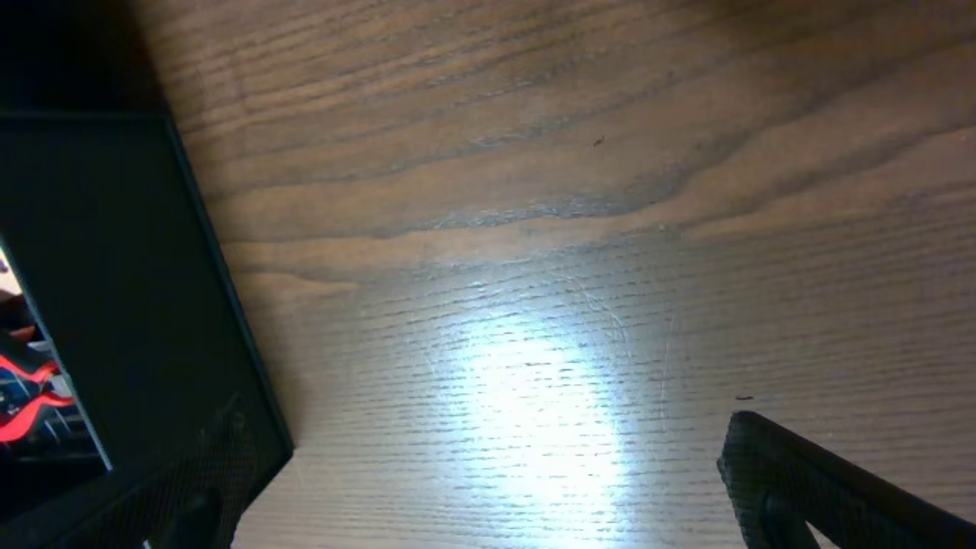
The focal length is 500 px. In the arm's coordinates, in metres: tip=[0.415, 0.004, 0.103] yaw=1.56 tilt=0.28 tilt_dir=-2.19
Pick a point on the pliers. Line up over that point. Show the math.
Pliers: at (25, 363)
Going straight down, the gripper lands at: (549, 284)
Offset right in the image: about -0.249 m
Offset up in the image: about -0.049 m
Image right, in the arm's axes = (cos(yaw), sin(yaw)) = (cos(1.56), sin(1.56)) = (0.011, 1.000)
Image up, in the arm's axes = (-sin(yaw), cos(yaw)) = (-1.000, 0.011)
Move = offset right * image right + offset up * image up = -0.249 * (0.011, 1.000) + (-0.049) * (-1.000, 0.011) = (0.046, -0.250) m
New position = tip + move = (0.415, 0.004) + (0.046, -0.250) = (0.461, -0.246) m
Length of the move = sqrt(0.046^2 + (-0.250)^2) = 0.254 m
Already lined up (within 0.02 m)? 0.254 >= 0.02, so no
